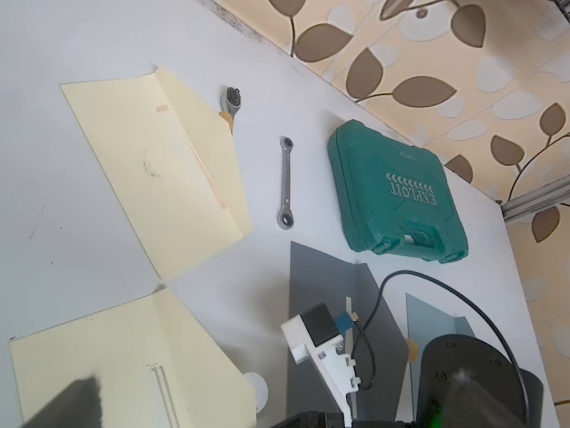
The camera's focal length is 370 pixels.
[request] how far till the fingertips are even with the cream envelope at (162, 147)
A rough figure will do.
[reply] 338 mm
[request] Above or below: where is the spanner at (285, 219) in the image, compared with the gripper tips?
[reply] above
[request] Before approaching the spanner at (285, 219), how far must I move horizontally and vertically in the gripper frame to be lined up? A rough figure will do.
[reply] 14 mm to the right; 164 mm down
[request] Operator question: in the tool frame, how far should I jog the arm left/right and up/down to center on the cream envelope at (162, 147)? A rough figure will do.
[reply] 128 mm to the left; 64 mm down
